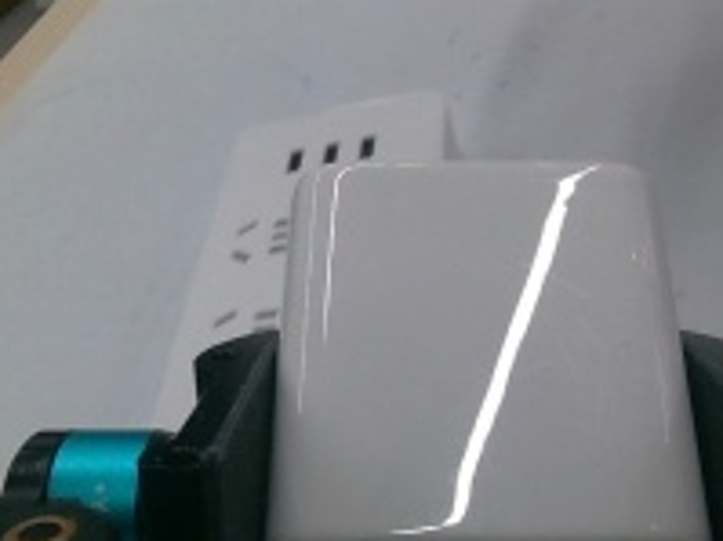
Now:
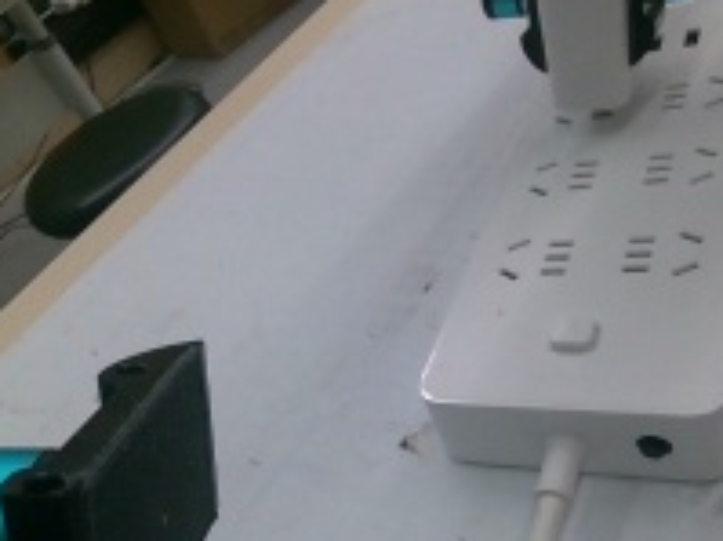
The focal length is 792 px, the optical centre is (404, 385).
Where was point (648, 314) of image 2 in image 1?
hidden
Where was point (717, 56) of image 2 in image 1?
[392, 171]
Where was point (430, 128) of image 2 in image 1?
[110, 244]
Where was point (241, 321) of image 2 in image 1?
out of view
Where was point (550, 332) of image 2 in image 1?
out of view
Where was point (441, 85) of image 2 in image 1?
[120, 186]
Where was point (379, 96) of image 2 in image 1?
[51, 201]
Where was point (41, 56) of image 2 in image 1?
out of view
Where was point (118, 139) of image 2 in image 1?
out of view
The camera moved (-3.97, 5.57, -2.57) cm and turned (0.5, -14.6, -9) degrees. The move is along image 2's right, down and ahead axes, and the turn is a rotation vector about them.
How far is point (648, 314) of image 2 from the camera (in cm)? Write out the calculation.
Same point in image 1: hidden, so can't triangulate
Depth: about 22.0 cm
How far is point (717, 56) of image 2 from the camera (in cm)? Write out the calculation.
Same point in image 1: (392, 171)
Lens distortion: small
With the camera's turn undone = (392, 171) rotated by (-0.5, 14.6, 9) degrees = (631, 188)
Parallax in y = 188 - 56 = 132 px
Pixels from centre = 188 - 385 = -197 px
Depth = (focal length * move down - pixels from centre * move ahead) / parallax = (792 * 5.57 - (-197) * (-2.57)) / 132 = (4411.44 - 506.29) / 132 = 3905.15 / 132 = 29.6 cm
